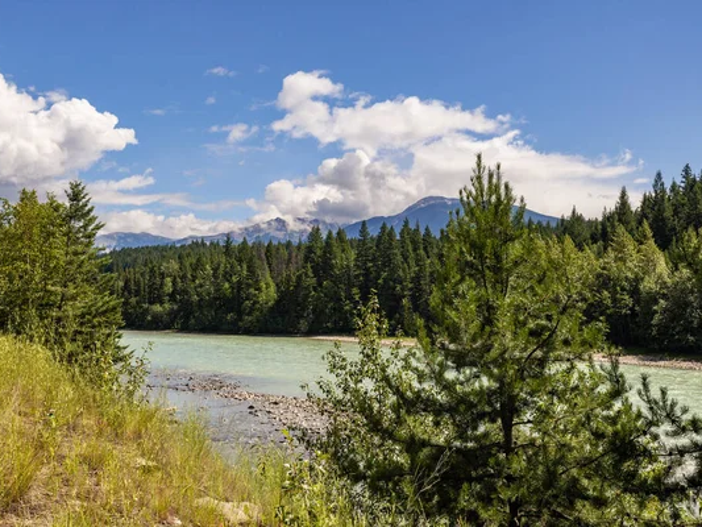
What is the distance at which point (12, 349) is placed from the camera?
7.11 m

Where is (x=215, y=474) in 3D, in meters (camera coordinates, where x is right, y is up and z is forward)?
(-1.48, -2.30, 5.23)

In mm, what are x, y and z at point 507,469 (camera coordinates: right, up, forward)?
(2181, -2876, 6866)

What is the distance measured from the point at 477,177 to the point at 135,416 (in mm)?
6763

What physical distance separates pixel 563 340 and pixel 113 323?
2840cm

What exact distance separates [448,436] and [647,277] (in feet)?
200

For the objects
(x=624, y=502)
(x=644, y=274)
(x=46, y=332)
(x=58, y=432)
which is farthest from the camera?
(x=644, y=274)

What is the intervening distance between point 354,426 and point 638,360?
53256 millimetres

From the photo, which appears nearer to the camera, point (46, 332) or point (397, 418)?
point (397, 418)

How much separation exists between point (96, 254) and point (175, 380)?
11105 millimetres

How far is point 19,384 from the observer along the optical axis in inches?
223

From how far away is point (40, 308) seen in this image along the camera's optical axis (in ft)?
65.3

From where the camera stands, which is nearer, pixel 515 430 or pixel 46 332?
pixel 515 430

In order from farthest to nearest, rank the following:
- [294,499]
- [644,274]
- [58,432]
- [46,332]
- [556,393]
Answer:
[644,274], [46,332], [556,393], [58,432], [294,499]

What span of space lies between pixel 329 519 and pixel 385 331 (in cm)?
664

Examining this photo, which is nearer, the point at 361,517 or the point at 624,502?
the point at 361,517

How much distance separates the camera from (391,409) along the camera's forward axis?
8.14 meters

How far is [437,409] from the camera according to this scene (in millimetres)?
7719

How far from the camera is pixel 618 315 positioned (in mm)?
61612

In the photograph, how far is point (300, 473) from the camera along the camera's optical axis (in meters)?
3.99

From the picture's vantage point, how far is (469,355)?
7.66 meters

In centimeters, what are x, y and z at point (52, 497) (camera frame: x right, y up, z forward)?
(-244, -191, 389)

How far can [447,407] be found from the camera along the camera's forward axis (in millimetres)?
7658
